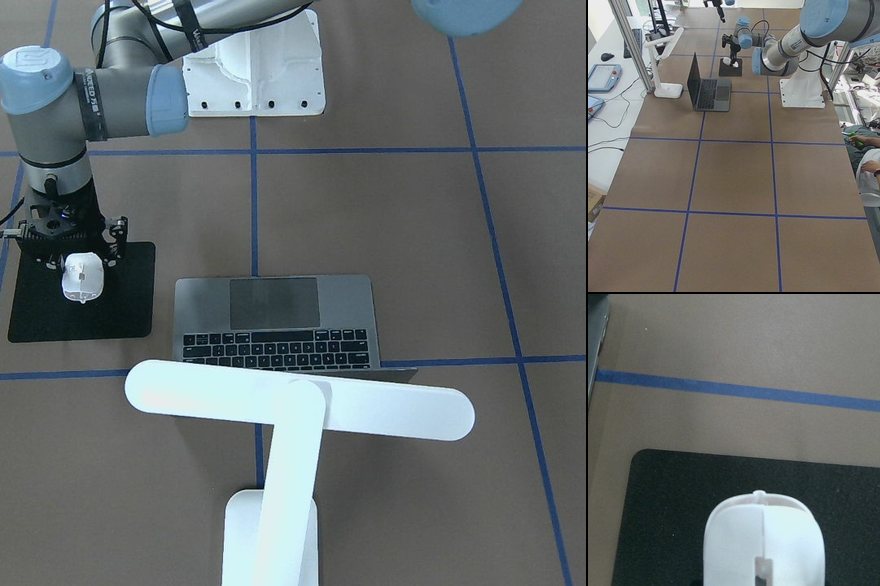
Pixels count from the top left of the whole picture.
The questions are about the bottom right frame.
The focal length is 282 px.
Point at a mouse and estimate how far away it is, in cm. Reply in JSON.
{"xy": [764, 538], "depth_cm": 12.1}
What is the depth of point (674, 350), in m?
0.227
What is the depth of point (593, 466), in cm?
19.9
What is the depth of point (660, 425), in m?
0.211
